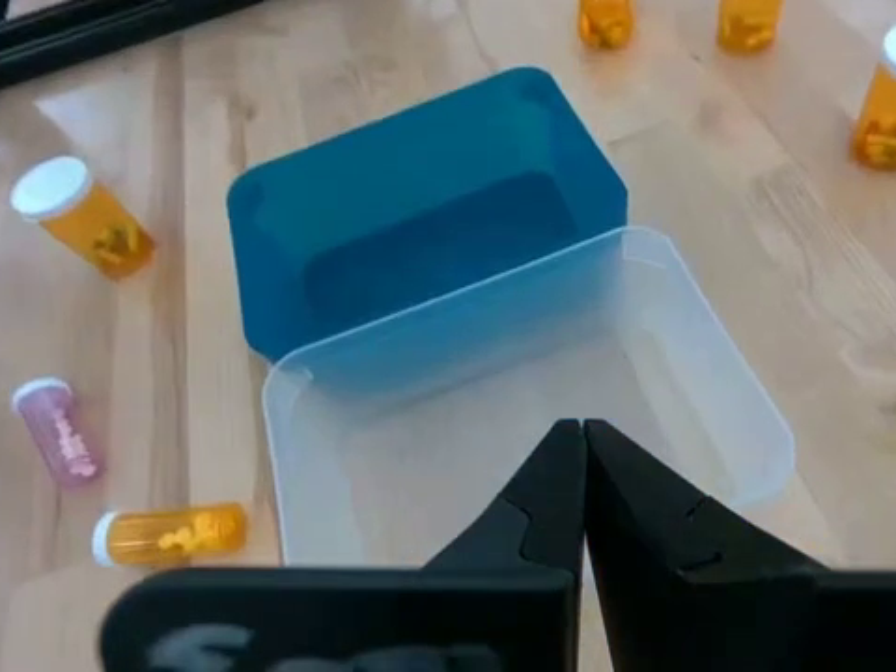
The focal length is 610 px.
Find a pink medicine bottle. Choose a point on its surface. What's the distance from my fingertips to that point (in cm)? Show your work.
Where the fingertips would meet: at (578, 441), depth ≈ 10.9 cm
Pink medicine bottle: at (42, 400), depth ≈ 32.5 cm
Forward = object depth - fingertip depth = 32.5 - 10.9 = 21.6 cm
Right of the fingertips ≈ -27.0 cm
Down from the fingertips ≈ 1.5 cm
Total distance = √(forward² + right² + down²) = √(21.6² + (-27.0)² + 1.5²) = 34.6 cm
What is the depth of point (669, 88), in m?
0.40
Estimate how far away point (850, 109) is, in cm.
36.7
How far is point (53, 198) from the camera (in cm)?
34.1
